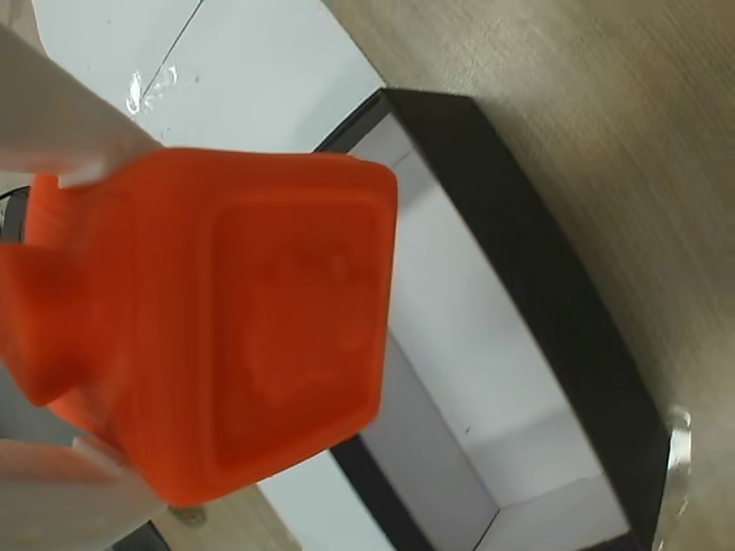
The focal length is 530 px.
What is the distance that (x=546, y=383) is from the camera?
0.277 m

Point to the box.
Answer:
(541, 264)

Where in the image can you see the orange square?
(241, 334)
